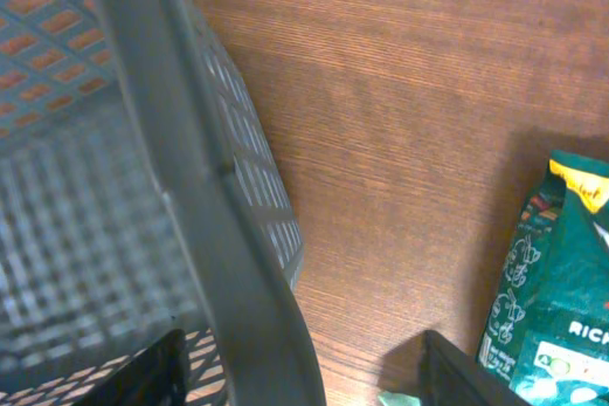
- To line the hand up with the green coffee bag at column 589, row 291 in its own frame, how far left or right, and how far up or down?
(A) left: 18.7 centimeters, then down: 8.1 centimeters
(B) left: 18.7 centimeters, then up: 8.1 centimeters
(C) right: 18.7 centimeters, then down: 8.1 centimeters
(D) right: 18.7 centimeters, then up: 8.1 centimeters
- C
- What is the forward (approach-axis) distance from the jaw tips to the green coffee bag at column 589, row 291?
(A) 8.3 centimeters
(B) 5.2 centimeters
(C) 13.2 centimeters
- C
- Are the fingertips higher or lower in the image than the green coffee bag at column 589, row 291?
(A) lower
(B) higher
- A
